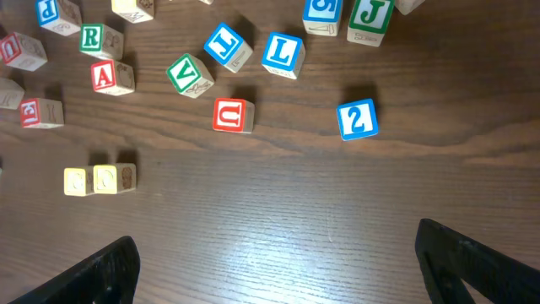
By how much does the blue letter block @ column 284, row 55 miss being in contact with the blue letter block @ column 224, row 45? ~0.021 m.
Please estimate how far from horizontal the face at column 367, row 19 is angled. ~0 degrees.
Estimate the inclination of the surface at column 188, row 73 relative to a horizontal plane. ~1 degree.
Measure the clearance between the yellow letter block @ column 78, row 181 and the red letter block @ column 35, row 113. ~0.060 m.
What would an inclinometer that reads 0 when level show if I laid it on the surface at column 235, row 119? ~0 degrees.
